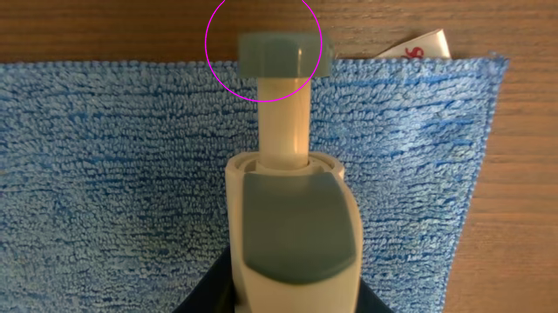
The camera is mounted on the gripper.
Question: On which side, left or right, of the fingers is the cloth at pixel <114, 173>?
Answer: left

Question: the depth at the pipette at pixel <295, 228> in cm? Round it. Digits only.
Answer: 6

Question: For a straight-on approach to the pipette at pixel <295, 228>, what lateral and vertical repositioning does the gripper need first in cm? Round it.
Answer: right: 1, then up: 4

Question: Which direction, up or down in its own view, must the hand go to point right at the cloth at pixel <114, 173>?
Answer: up

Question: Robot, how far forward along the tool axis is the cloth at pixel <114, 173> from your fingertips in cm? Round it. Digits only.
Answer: 1

